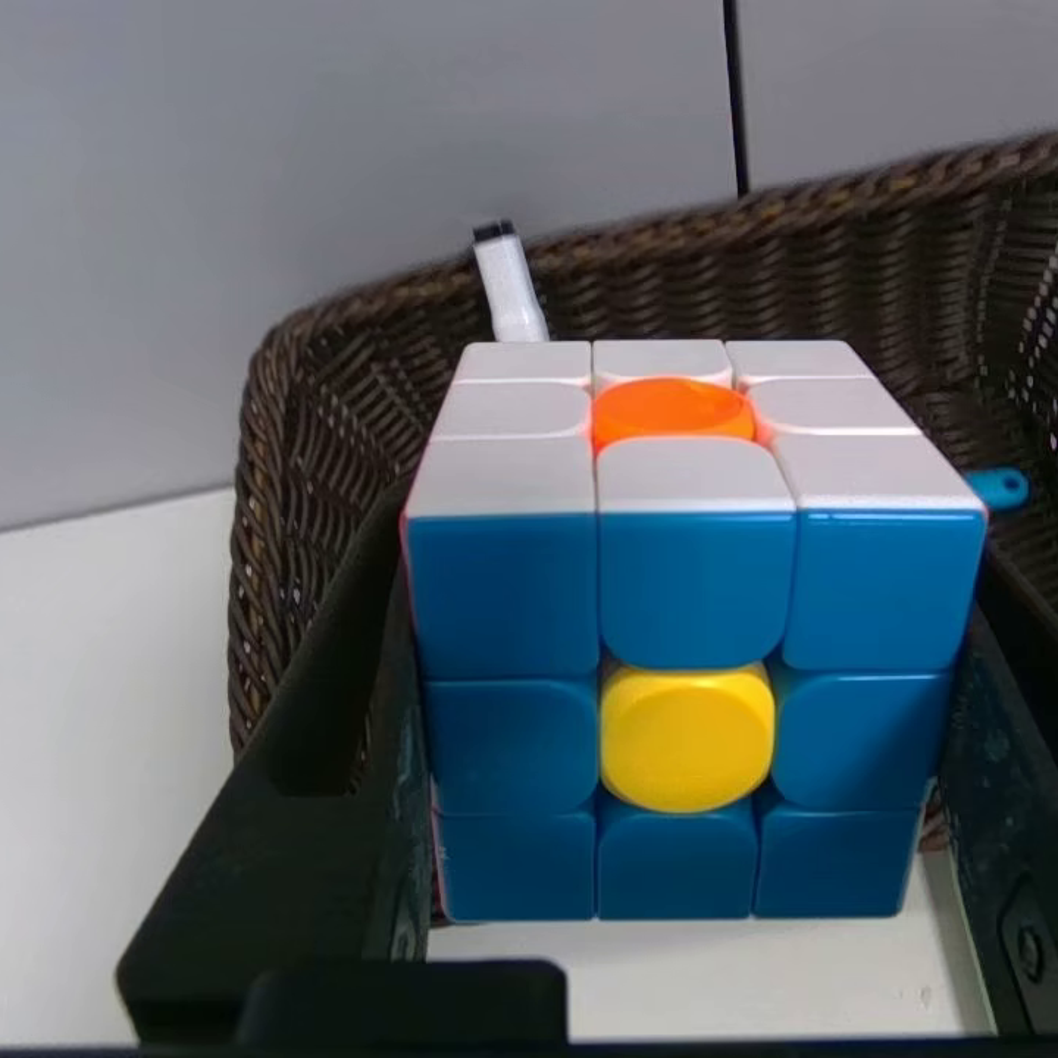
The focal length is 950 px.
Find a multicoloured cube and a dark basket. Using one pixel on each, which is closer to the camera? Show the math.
Multicoloured cube: at (697, 523), depth ≈ 9.8 cm
Dark basket: at (1024, 269), depth ≈ 31.6 cm
Compare the depths: 9.8 < 31.6
Closer: multicoloured cube
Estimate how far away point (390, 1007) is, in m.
0.06
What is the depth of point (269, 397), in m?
0.30
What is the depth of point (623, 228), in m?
0.30
